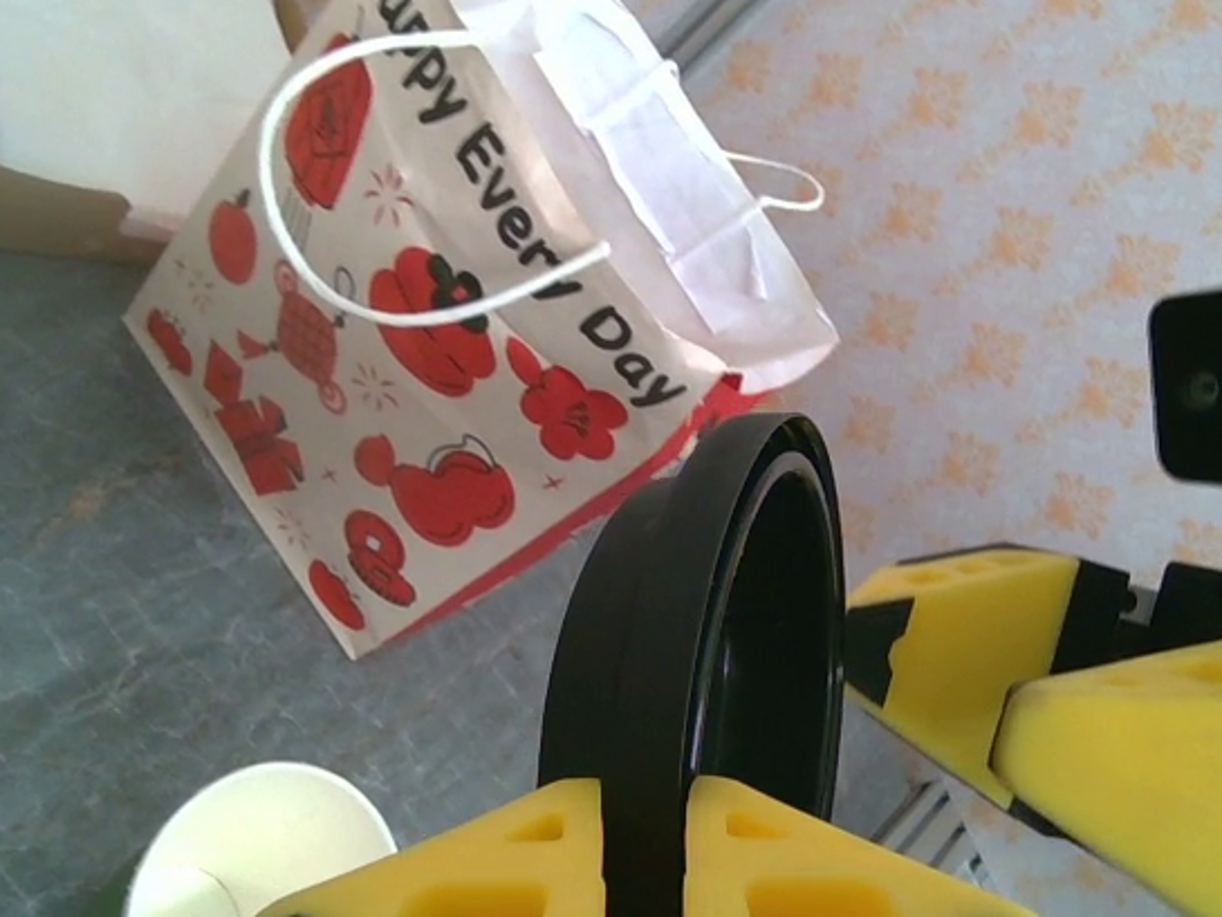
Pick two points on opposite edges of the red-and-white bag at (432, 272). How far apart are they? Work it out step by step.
True size ≈ 28.8 cm
Opposite edges: (199, 437), (685, 95)
Apparent size = √((685 - 199)² + (437 - 95)²) = 594 px
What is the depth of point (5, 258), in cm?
41.3
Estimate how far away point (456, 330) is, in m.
0.320
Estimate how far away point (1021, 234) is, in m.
0.711
